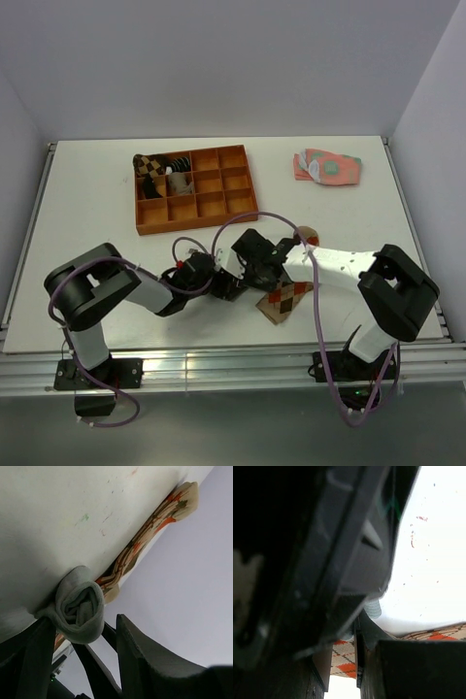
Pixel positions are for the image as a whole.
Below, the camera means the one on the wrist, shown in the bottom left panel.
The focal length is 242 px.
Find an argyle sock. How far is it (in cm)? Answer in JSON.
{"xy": [145, 538], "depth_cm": 27.0}
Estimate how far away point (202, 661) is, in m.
0.632
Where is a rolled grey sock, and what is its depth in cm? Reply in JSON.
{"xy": [79, 605], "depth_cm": 14.3}
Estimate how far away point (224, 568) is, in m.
0.607
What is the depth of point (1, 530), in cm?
6.7
